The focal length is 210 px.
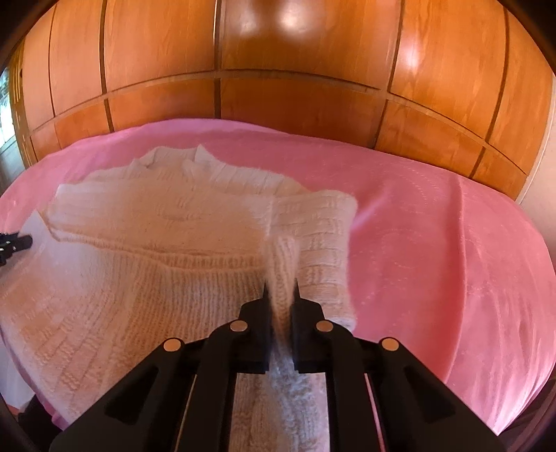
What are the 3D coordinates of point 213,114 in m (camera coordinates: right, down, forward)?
(-0.150, -0.278, 0.447)

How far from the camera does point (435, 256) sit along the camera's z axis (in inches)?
7.74

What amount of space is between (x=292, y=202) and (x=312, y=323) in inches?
4.73

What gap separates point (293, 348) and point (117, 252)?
16.7cm

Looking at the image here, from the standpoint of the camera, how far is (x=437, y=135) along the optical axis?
38.3 centimetres

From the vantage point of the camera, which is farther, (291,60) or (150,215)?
(291,60)

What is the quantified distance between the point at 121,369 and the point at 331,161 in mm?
374

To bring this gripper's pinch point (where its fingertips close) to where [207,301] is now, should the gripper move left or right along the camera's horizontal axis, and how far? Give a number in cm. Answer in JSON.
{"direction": "left", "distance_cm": 4.6}

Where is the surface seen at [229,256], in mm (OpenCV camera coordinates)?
(-33, 19, 151)

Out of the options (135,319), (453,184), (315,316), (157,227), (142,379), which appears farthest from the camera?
(453,184)

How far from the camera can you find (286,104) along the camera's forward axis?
0.418 metres

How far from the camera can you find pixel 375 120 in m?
0.407

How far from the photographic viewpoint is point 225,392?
0.153 feet

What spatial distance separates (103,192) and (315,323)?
305mm

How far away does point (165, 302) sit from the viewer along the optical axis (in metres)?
0.129

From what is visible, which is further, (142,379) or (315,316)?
(315,316)

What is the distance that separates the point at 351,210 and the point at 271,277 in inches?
3.87

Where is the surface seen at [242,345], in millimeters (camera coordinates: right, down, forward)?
(-12, 43, 70)

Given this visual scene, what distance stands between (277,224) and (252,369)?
0.118m

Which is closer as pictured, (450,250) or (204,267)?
(204,267)

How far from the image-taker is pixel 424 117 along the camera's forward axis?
0.366 metres

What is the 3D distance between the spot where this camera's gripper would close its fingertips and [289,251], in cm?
2.4

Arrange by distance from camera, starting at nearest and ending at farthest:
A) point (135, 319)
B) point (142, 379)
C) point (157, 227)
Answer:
point (142, 379)
point (135, 319)
point (157, 227)

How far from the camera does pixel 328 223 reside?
160 mm

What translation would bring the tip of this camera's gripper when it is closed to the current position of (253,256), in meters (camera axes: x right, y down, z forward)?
(-0.016, -0.018, 0.021)

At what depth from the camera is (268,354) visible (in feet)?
0.222

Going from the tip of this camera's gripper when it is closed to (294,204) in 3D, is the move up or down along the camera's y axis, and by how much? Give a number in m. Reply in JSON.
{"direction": "up", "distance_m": 0.058}
